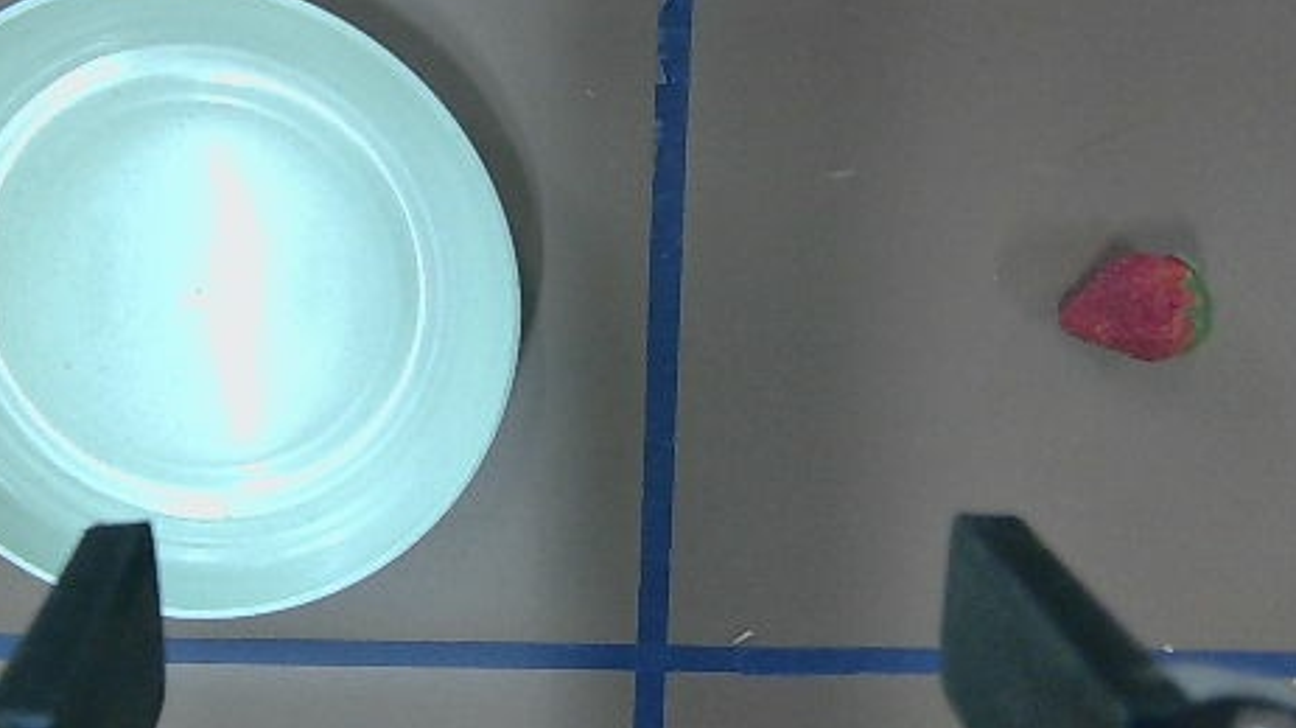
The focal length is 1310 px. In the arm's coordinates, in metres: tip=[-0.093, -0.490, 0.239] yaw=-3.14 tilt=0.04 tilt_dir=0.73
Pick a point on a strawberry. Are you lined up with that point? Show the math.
Strawberry: pixel (1140, 306)
Spot straight below the gripper: (534, 174)
Error right in the image ~ 0.172 m
Error up in the image ~ -0.035 m
Image right, in the arm's axes = (cos(yaw), sin(yaw)) = (cos(-3.14), sin(-3.14)) = (-1.000, -0.002)
Image up, in the arm's axes = (-sin(yaw), cos(yaw)) = (0.002, -1.000)
Move = error right * image right + error up * image up = 0.172 * (-1.000, -0.002) + (-0.035) * (0.002, -1.000) = (-0.172, 0.035) m
Target = tip + move = (-0.093, -0.490) + (-0.172, 0.035) = (-0.265, -0.455) m
Distance to move = sqrt((-0.172)**2 + 0.035**2) = 0.176 m
Lined up (within 0.02 m)? 0.176 >= 0.02, so no
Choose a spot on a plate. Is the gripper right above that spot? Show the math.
Plate: pixel (183, 256)
Spot straight below the gripper: (534, 174)
Error right in the image ~ -0.108 m
Error up in the image ~ -0.024 m
Image right, in the arm's axes = (cos(yaw), sin(yaw)) = (cos(-3.14), sin(-3.14)) = (-1.000, -0.002)
Image up, in the arm's axes = (-sin(yaw), cos(yaw)) = (0.002, -1.000)
Move = error right * image right + error up * image up = -0.108 * (-1.000, -0.002) + (-0.024) * (0.002, -1.000) = (0.108, 0.024) m
Target = tip + move = (-0.093, -0.490) + (0.108, 0.024) = (0.015, -0.466) m
Distance to move = sqrt(0.108**2 + 0.024**2) = 0.111 m
Lined up (within 0.02 m)? 0.111 >= 0.02, so no
